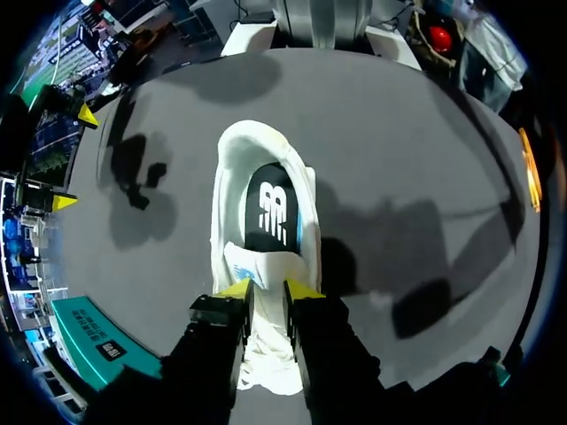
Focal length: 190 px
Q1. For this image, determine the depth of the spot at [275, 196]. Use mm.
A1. 181mm

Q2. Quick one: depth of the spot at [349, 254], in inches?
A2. 8in

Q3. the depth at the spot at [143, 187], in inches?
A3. 11in

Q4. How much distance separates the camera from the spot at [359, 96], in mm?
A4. 220mm

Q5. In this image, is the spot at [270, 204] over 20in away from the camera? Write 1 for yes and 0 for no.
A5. 0

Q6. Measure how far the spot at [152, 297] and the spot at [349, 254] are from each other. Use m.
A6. 0.31m

